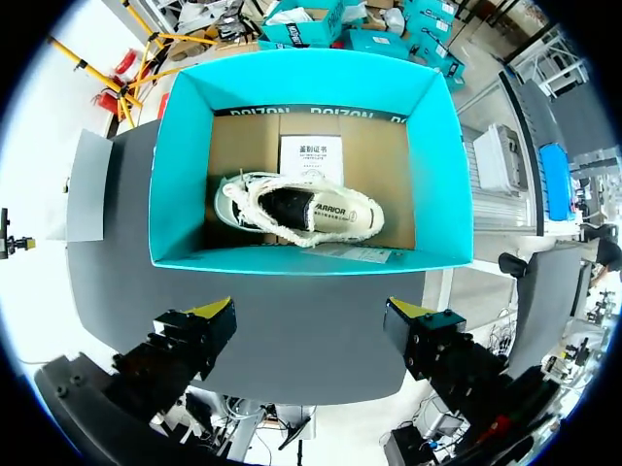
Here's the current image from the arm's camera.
[request] Give me the direct distance from the surface at 331,312 to the surface at 350,216.
[reply] 174 millimetres
[request] Where along the depth axis is the surface at 350,216, counting from the camera?
[reply] 318 millimetres
[request] depth of the surface at 331,312
[reply] 350 millimetres
[request] Between the surface at 467,184 and the surface at 139,185, how far is it?
[reply] 620 millimetres
[request] Which has more distance from the camera: the surface at 158,308 or the surface at 467,184?
[reply] the surface at 158,308
[request] Roughly how far is the surface at 209,207 from the surface at 163,192 in the actual scene?
[reply] 125 millimetres
[request] Tell me the distance from the viewpoint to the surface at 163,192.
[reply] 214 millimetres
